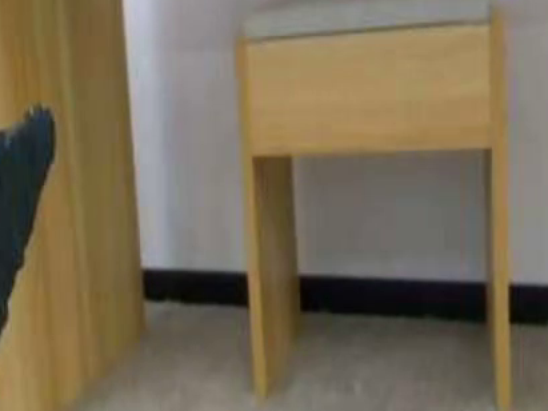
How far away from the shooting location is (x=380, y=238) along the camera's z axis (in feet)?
3.56

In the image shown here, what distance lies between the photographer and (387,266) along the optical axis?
1.09 m

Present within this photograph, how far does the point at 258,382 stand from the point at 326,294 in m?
0.24

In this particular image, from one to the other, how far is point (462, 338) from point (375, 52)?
39.1 cm

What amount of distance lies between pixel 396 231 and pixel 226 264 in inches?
12.44

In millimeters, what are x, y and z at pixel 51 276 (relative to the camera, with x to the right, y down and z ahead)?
(-311, 73, 913)

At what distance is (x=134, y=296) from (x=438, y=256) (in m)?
0.51

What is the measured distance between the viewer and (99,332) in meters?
1.02

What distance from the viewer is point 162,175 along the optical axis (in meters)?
1.22

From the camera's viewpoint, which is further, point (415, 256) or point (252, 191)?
point (415, 256)

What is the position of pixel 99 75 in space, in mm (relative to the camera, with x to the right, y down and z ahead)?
(-280, -158, 1032)

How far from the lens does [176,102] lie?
1.19 metres

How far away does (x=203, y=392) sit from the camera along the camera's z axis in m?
0.94

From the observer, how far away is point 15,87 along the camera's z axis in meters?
0.85

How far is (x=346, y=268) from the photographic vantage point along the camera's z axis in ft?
3.65

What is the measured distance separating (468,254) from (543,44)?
0.883 ft

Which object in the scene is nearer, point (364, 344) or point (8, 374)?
point (8, 374)

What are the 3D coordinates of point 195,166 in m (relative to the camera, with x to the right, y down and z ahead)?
(-0.144, -0.056, 1.191)

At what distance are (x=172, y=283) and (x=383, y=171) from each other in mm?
425

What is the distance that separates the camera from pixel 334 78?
827 mm

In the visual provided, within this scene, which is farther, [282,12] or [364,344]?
[364,344]
